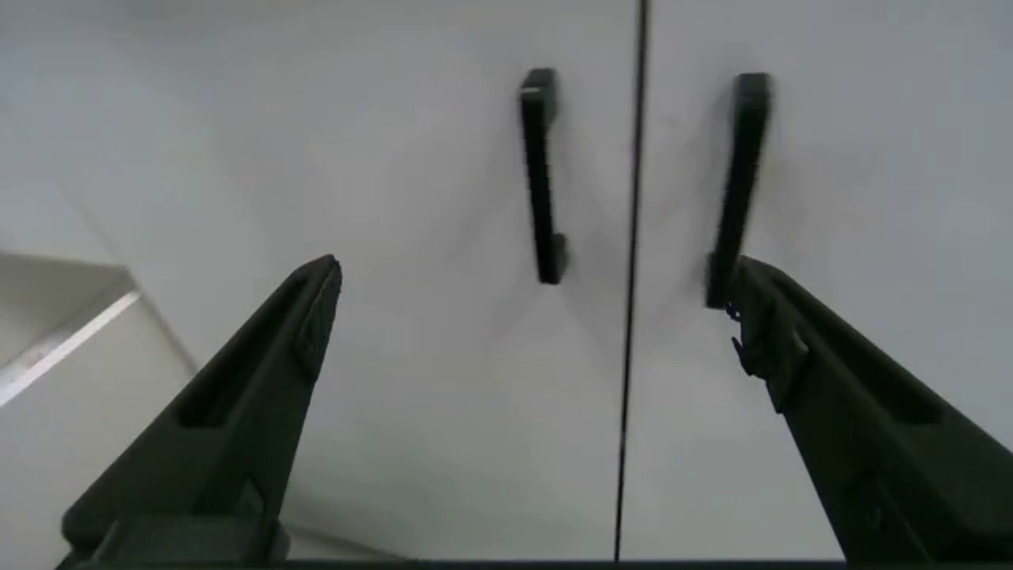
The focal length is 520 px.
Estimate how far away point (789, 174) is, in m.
0.218
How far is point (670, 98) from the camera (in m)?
0.212
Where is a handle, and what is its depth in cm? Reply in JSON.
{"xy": [535, 95], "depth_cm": 20.2}
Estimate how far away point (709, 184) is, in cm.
23.2
